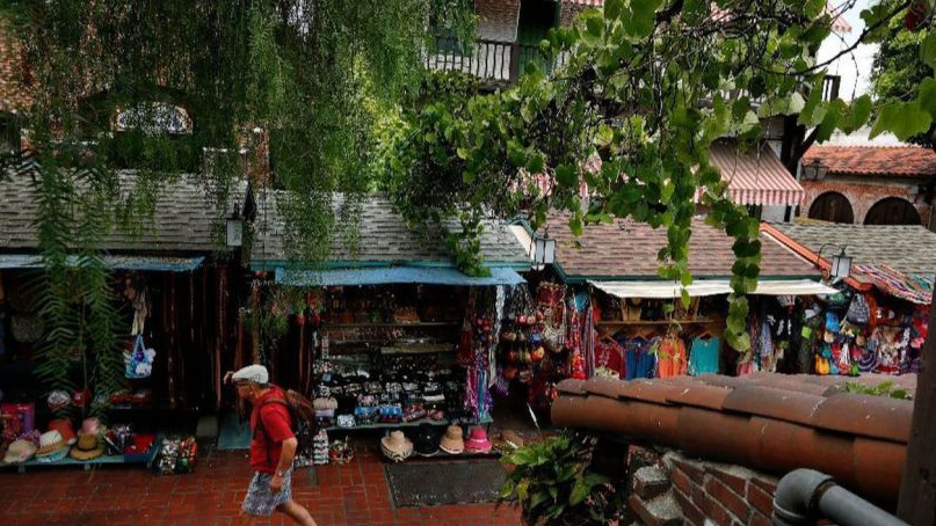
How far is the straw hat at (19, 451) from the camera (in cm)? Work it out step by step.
Edges: (5, 451), (35, 451)
Physical span ≈ 32.1 cm
Apparent span = 35 − 5 = 30 px
Focal length ≈ 630 px
Distance from the camera = focal length × physical span / apparent span = 630 × 32.1 / 30 = 674.1 cm
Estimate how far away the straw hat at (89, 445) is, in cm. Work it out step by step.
Edges: (69, 450), (104, 450)
Physical span ≈ 38.0 cm
Apparent span = 104 − 69 = 35 px
Distance from the camera = focal length × physical span / apparent span = 630 × 38.0 / 35 = 684.0 cm
